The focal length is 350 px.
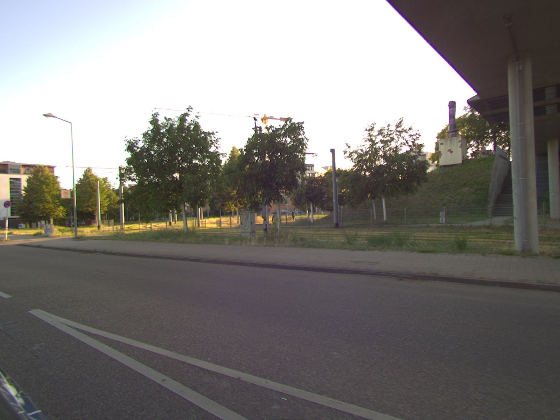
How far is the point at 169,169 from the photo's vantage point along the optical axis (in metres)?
20.9

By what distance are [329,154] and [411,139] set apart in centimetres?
762

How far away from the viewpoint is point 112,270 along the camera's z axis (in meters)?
10.8

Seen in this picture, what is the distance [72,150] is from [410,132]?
25.1 meters

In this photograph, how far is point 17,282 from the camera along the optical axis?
29.3 ft

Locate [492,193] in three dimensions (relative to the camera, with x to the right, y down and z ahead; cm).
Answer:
(1983, -155, 3243)

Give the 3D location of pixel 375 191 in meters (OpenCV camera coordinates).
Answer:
(8.40, -1.62, 30.69)

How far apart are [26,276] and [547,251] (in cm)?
1580

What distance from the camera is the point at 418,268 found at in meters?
8.80

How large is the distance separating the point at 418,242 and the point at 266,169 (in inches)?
315

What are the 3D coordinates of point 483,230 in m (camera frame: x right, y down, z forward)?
(12.00, 1.18, 20.52)

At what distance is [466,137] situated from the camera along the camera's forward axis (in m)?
48.4

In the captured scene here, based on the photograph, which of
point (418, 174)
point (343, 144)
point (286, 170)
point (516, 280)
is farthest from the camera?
point (343, 144)

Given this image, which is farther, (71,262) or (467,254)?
(71,262)

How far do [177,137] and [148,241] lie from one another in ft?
20.9

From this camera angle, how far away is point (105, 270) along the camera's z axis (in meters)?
11.0

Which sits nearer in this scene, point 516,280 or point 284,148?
point 516,280

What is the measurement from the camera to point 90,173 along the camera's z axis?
69.7 meters

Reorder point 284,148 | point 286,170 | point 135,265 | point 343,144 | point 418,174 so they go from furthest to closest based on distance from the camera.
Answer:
point 343,144 > point 418,174 > point 284,148 > point 286,170 > point 135,265

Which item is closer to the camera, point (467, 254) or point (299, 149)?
point (467, 254)

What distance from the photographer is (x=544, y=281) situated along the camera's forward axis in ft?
23.3

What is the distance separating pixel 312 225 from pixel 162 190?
16.5 meters

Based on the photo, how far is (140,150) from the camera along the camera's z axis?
21.6m
